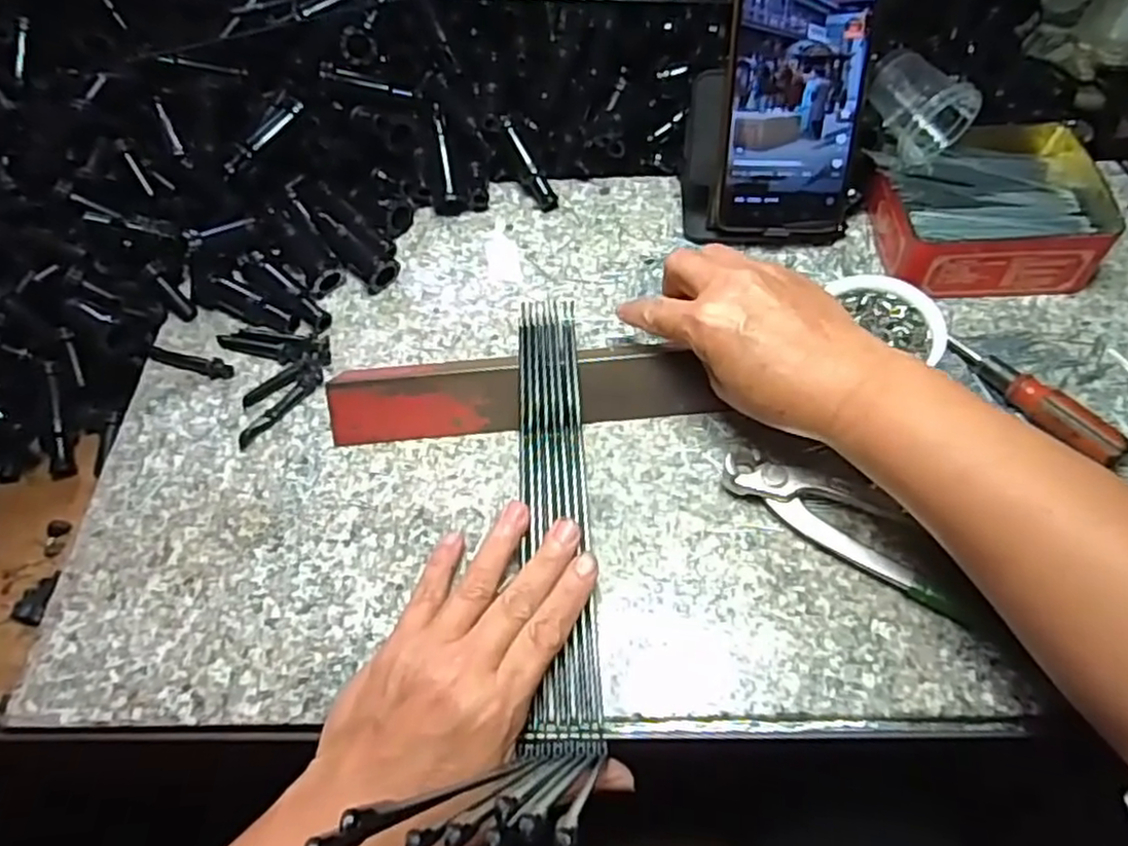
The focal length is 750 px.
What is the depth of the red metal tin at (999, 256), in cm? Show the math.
Opposite edges: (868, 211), (1121, 213)
Physical size ~ 15.5 cm
Size in the image = sqrt((1121 - 868)**2 + (213 - 211)**2) = 253 px
Distance from the camera = focal length * physical size / size in the image = 750 * 15.5 / 253 = 45.9 cm
